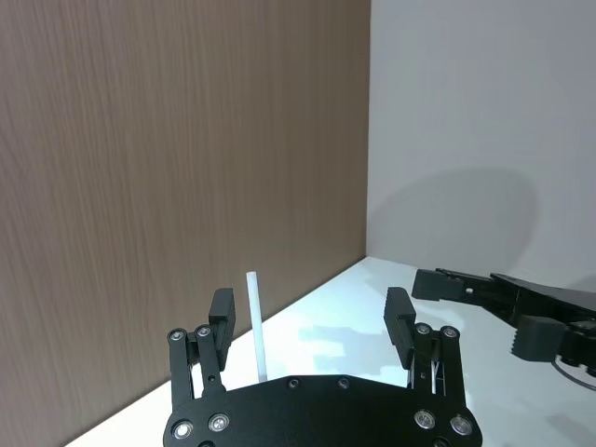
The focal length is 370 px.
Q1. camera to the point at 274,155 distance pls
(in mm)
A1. ~590 mm

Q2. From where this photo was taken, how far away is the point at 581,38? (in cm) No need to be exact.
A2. ~57 cm

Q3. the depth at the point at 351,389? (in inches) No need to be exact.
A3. ~5 in

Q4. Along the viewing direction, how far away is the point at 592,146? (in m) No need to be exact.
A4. ~0.60 m

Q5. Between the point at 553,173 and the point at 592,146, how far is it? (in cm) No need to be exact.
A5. ~7 cm

